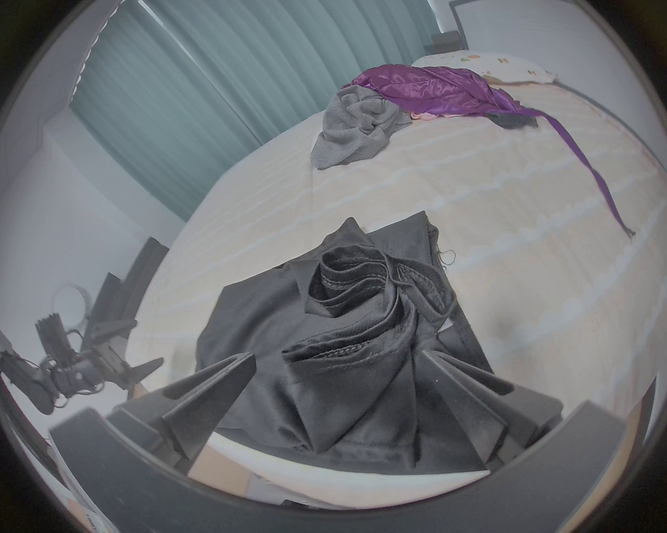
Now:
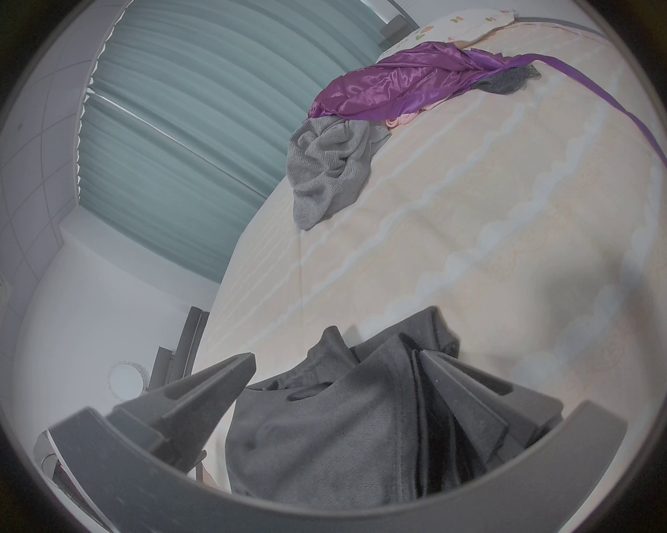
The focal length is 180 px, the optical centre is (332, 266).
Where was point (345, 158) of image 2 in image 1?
[375, 125]
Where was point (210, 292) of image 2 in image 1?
[172, 225]
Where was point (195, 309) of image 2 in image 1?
[152, 240]
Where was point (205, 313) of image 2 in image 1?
[163, 247]
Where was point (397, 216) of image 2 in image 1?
[407, 171]
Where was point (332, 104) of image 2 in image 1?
[378, 83]
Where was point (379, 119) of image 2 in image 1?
[408, 109]
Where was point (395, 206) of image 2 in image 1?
[406, 166]
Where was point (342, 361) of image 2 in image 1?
[358, 239]
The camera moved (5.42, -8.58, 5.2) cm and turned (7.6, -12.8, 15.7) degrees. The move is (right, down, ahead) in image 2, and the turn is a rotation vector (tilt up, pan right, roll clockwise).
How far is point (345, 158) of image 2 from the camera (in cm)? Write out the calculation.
Same point in image 1: (375, 125)
Lens distortion: too large to triangulate
Estimated depth ≈ 24.6 cm
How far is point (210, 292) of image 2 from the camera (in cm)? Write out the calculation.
Same point in image 1: (172, 225)
Lens distortion: too large to triangulate
Estimated depth ≈ 218.7 cm
